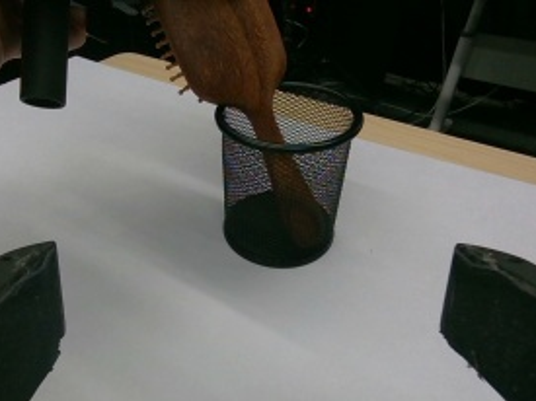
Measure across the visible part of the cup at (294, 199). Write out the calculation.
Real span ≈ 12.6 cm
Opposite edges: (285, 82), (300, 265)
Span in the image = √((300 - 285)² + (265 - 82)²) = 184 px
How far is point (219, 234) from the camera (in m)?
0.324
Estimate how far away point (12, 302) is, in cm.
6.6
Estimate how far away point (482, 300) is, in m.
0.077
